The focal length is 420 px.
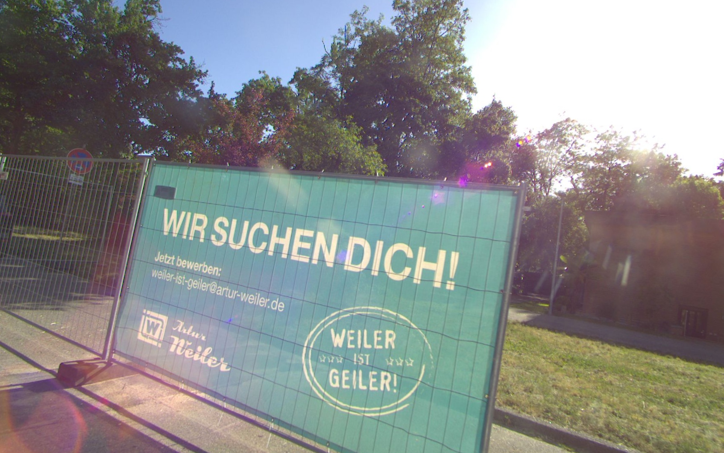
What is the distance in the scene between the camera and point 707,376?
8.07 meters

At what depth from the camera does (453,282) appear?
2.57 m

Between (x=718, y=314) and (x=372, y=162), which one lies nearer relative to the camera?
(x=372, y=162)

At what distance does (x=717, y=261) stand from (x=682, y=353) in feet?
29.3

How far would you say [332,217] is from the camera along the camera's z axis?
3.07 meters

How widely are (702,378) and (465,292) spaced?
27.1ft

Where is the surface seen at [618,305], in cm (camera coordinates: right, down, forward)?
(1200, 353, 1921)

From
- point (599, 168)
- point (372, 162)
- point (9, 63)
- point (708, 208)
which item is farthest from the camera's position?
point (599, 168)

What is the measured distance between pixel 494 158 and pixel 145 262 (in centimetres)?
2209

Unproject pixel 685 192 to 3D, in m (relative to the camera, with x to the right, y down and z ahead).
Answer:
(26.07, -2.65, 33.04)

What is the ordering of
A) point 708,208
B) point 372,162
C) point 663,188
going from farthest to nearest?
point 663,188 → point 708,208 → point 372,162

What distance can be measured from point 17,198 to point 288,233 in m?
24.7

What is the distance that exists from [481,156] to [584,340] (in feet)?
46.6

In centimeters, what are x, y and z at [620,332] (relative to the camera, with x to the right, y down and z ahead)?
(880, 345, 1395)

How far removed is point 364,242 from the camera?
2.90 meters

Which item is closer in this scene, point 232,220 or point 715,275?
point 232,220

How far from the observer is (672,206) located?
113ft

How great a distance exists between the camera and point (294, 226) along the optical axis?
126 inches

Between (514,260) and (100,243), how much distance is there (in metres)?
16.9

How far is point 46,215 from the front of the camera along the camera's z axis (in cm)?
2176

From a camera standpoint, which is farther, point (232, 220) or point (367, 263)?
point (232, 220)

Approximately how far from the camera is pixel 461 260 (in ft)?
8.38

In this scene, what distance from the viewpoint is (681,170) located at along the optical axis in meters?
40.2
